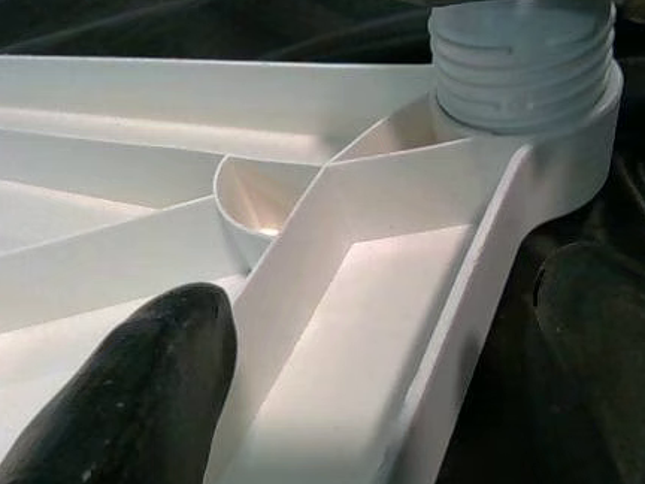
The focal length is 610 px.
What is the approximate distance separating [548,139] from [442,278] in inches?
1.71

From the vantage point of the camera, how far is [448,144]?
15.3cm

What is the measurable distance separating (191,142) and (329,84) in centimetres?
6.1

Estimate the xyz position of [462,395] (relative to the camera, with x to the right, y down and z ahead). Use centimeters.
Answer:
(2.9, 3.2, 12.6)

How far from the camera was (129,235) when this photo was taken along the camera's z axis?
0.173 metres

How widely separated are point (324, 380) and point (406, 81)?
93mm

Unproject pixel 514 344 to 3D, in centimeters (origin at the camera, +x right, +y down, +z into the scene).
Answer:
(4.7, 2.5, 14.7)

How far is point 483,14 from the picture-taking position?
0.131m

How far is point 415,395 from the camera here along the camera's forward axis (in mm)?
104

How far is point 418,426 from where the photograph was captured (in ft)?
0.344

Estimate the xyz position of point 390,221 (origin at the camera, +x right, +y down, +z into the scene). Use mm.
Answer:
(19, -6, 167)

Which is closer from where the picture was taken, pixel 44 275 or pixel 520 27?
pixel 520 27

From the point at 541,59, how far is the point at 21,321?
6.56 inches

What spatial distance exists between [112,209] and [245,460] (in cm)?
11.9

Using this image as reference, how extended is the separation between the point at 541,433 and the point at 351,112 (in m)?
0.114

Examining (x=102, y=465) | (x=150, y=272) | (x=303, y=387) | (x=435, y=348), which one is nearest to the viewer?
(x=102, y=465)

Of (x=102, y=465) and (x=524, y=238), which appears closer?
(x=102, y=465)

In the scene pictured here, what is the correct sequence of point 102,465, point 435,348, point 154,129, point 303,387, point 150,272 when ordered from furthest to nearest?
point 154,129 > point 150,272 > point 303,387 > point 435,348 > point 102,465

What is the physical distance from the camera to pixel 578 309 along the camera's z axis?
91 mm

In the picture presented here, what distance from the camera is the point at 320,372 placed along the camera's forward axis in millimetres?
143

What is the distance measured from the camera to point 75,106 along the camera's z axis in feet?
0.829

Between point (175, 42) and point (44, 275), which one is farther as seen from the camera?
point (175, 42)

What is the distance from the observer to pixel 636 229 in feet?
0.509
